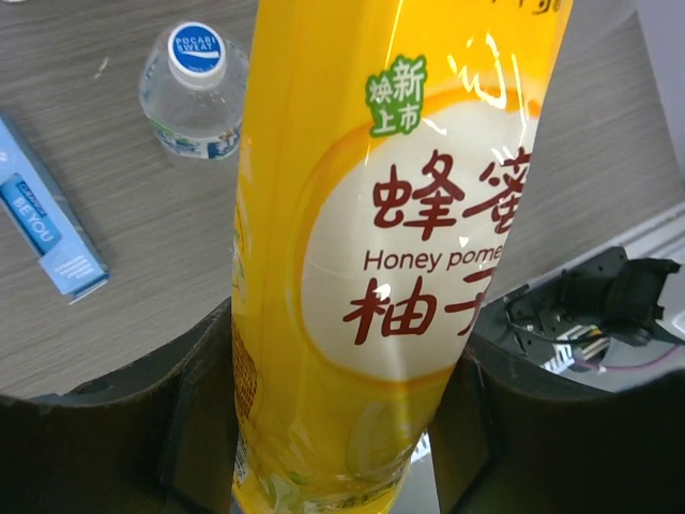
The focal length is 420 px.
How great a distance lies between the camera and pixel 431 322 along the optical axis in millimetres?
77

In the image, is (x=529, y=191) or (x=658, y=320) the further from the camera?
(x=529, y=191)

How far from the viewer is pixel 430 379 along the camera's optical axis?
0.09m

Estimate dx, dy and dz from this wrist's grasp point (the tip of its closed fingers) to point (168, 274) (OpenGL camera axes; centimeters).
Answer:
(-16.5, 0.4, -25.3)

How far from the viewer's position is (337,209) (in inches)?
2.54

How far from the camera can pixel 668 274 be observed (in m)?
0.40

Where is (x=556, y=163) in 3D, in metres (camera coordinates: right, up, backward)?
(0.274, 0.124, -0.538)

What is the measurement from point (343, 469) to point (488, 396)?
1.57 inches

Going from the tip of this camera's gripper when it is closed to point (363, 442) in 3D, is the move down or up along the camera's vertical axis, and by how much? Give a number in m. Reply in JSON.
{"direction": "down", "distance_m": 0.021}

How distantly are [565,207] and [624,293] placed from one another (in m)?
0.15

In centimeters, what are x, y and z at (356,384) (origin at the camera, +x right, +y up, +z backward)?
(0.3, -2.4, -8.0)

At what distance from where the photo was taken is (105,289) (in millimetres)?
386

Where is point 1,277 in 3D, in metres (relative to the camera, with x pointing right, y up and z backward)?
(-0.297, -0.016, -0.361)

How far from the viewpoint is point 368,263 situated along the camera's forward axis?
68 millimetres

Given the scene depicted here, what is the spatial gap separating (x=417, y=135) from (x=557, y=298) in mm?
541

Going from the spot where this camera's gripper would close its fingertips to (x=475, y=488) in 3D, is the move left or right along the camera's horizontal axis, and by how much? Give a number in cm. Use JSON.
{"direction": "right", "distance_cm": 3.0}

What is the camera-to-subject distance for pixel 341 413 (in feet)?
0.28

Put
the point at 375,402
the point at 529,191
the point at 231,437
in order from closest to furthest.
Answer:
the point at 375,402 → the point at 231,437 → the point at 529,191

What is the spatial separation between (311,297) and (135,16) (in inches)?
17.27

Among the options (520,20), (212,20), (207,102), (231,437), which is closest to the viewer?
(520,20)

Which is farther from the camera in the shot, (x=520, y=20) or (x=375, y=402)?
(x=375, y=402)

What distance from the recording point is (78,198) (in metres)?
0.38

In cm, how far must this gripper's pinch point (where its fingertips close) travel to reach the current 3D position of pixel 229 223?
29.6

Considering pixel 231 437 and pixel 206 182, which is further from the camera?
pixel 206 182

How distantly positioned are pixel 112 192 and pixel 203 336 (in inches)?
13.41

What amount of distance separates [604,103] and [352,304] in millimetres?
640

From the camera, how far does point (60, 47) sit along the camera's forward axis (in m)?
0.37
